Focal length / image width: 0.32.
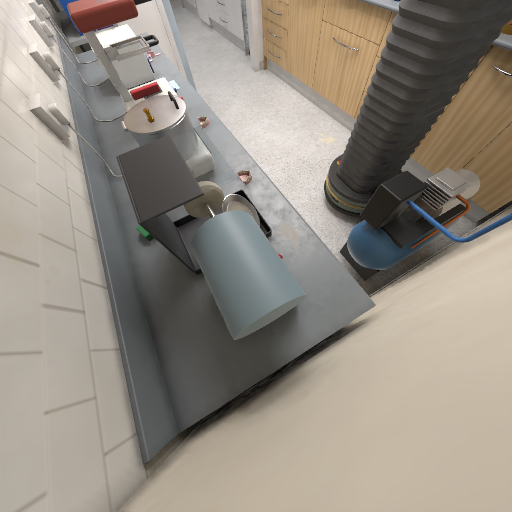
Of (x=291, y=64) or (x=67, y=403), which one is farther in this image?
(x=291, y=64)

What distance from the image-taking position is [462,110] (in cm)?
122.7

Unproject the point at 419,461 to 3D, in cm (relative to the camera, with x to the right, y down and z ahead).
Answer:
(7.3, 9.1, 8.4)

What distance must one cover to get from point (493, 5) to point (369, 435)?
4.340 ft

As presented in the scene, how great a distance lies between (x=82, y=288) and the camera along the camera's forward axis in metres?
0.38

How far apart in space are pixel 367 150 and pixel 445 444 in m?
1.43

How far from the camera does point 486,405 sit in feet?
0.30

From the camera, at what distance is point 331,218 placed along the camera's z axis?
1.62 metres

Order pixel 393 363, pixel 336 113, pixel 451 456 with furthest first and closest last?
pixel 336 113 → pixel 393 363 → pixel 451 456

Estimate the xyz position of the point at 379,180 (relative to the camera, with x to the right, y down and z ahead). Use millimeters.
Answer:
(864, -528, 1327)

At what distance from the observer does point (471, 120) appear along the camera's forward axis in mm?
1213

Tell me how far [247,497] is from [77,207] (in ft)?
2.18

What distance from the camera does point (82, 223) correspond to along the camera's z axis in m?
0.49

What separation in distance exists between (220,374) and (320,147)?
223.8cm

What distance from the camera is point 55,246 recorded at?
37.1cm

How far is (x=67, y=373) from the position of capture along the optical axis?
0.905 feet

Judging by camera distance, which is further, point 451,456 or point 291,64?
point 291,64

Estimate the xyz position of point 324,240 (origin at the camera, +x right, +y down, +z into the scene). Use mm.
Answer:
(556, -126, 1540)

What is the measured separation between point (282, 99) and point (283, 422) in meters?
3.13

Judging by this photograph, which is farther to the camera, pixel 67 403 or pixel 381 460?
pixel 67 403

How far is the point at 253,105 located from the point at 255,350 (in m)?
2.91

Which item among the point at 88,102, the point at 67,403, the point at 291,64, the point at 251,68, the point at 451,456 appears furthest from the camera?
the point at 251,68

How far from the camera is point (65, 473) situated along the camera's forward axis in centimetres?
22.0
